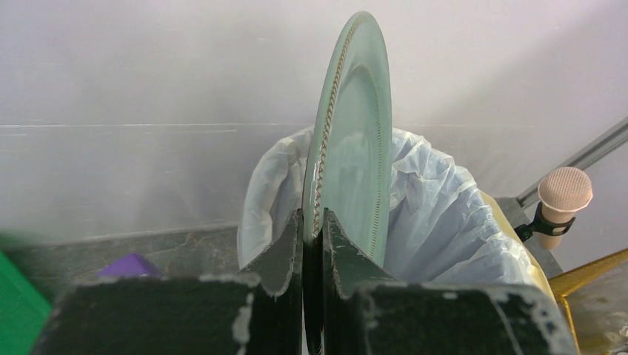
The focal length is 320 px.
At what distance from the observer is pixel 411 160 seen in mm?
338

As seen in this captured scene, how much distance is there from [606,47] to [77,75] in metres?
0.596

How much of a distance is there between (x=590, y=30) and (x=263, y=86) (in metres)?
0.392

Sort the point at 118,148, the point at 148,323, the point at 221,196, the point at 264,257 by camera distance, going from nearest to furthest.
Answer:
the point at 148,323 < the point at 264,257 < the point at 118,148 < the point at 221,196

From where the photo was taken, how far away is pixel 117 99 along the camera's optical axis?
0.956ft

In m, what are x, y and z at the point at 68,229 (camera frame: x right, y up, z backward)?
(-0.350, -0.073, -0.441)

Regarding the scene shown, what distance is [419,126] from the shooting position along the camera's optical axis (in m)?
0.444

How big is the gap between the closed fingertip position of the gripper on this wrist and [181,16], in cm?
20.4

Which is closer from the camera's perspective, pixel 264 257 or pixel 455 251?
pixel 264 257

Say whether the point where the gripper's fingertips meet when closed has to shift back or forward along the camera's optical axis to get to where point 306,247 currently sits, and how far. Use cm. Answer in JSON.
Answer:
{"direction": "back", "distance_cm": 4.3}

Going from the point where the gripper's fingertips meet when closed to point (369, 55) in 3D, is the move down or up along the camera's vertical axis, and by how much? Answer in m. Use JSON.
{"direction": "up", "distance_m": 0.095}

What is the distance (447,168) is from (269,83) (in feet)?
0.664

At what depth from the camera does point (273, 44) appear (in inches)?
11.30

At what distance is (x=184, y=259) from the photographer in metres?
0.485

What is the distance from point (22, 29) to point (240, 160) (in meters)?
0.231

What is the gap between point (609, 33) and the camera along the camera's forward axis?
388 mm

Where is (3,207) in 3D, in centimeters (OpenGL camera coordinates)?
(-37.2, -3.5, -37.2)

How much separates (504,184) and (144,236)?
0.712 metres

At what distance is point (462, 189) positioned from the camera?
33.0 cm

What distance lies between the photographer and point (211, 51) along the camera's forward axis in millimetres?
277

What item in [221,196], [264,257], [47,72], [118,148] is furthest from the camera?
[221,196]

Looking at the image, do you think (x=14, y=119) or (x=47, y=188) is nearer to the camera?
(x=14, y=119)

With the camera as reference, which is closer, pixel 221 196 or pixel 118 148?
pixel 118 148

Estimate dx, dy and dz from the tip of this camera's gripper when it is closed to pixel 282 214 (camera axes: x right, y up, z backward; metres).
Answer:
(-0.030, -0.012, -0.132)

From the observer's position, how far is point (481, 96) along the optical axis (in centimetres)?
42.5

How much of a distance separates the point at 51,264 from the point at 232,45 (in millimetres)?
413

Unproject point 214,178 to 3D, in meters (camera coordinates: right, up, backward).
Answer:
(-0.140, -0.001, -0.428)
